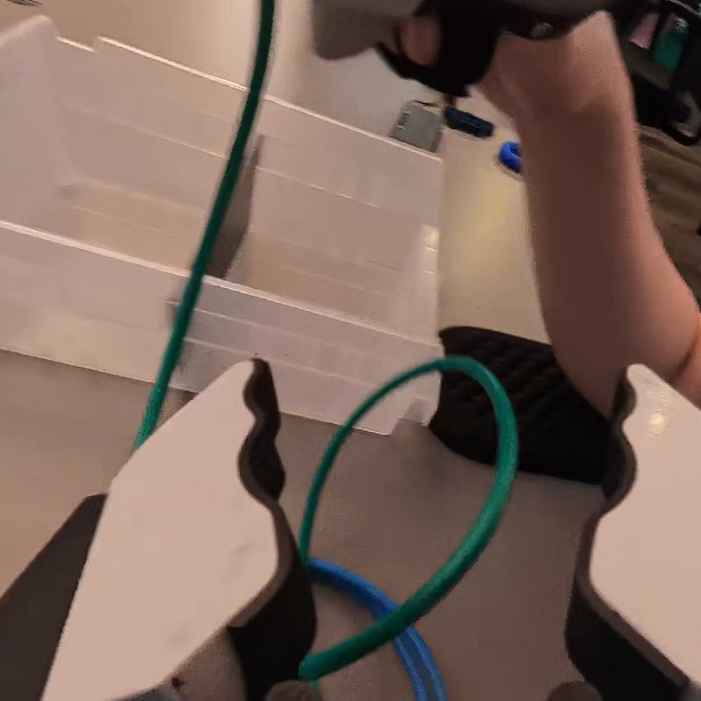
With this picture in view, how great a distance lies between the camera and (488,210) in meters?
0.616

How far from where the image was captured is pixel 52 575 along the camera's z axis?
0.080m

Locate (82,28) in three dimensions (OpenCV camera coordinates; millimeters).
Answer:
(-283, -352, 720)

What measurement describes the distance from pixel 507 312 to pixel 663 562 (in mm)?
446

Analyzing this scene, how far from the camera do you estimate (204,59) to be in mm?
755

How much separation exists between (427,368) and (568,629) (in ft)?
0.736

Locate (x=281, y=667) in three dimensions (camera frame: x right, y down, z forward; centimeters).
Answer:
(-0.8, 4.3, 7.3)

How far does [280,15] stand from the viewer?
932 mm

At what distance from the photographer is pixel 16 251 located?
287 mm

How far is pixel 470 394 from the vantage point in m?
0.388

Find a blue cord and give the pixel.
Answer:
(415,659)

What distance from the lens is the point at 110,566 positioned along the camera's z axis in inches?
3.14

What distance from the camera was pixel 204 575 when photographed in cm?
7.6
